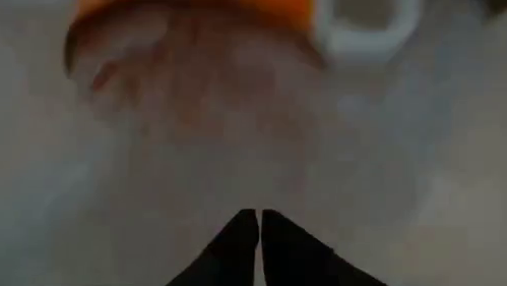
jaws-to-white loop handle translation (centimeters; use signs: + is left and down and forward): [-7, -6, 10]
